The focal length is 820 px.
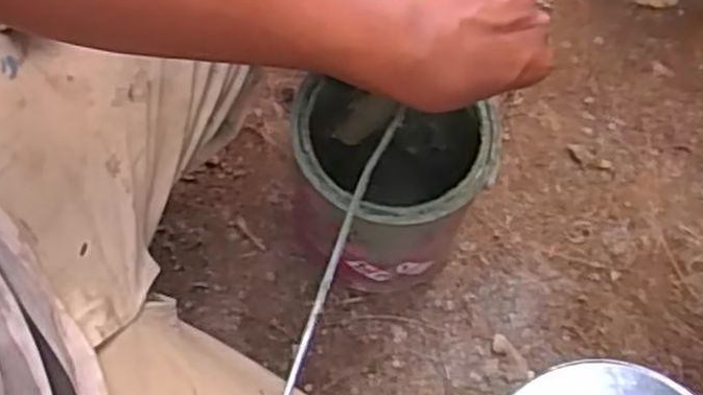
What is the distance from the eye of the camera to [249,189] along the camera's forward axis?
32.70 inches

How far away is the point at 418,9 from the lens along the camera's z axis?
17.97 inches

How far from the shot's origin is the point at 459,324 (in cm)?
79.6

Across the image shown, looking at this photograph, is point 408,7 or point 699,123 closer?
point 408,7

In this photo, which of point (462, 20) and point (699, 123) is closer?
point (462, 20)

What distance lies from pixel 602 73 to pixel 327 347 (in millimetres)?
423

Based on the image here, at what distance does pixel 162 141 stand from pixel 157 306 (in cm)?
11.3

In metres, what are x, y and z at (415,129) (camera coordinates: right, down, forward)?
(0.061, -0.066, 0.796)

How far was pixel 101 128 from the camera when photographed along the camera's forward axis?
1.667ft

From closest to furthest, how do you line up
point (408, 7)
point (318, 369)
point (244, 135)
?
1. point (408, 7)
2. point (318, 369)
3. point (244, 135)

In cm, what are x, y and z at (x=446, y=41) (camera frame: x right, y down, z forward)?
(5.3, -8.7, 45.9)

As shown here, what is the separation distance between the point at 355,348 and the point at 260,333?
0.091 m

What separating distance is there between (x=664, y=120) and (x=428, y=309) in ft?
1.086

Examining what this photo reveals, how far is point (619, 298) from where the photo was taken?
2.673ft

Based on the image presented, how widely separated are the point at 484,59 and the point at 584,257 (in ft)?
1.339

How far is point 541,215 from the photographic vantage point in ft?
2.764

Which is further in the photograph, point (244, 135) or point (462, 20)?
point (244, 135)

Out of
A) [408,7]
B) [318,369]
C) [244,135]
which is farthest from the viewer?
[244,135]

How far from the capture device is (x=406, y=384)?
772 millimetres

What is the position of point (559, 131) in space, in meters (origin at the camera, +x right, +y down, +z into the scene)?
(0.218, -0.070, 0.876)

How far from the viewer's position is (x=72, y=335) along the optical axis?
461 millimetres

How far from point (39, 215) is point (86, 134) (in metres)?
0.060

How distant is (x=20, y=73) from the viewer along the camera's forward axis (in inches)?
18.84
